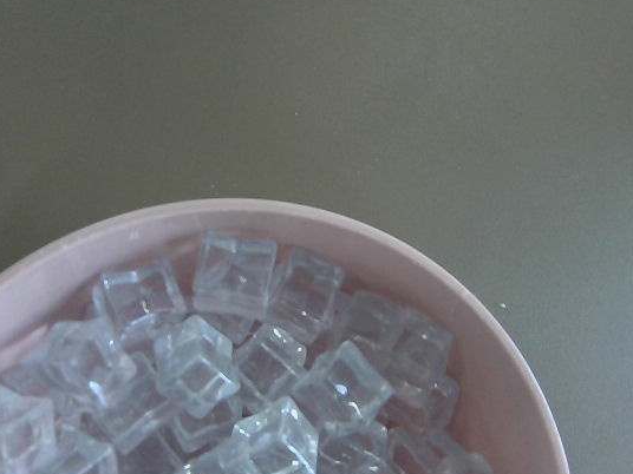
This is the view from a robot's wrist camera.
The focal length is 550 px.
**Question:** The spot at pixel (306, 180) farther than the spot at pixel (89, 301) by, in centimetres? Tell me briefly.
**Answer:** Approximately 8.3 cm.

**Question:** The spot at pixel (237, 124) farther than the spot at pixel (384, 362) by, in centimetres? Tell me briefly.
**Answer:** Approximately 6.6 cm.

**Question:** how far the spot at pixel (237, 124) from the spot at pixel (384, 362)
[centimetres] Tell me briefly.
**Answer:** ~13.2 cm

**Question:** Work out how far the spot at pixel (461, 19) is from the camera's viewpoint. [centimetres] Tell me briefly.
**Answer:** Approximately 28.3 cm.

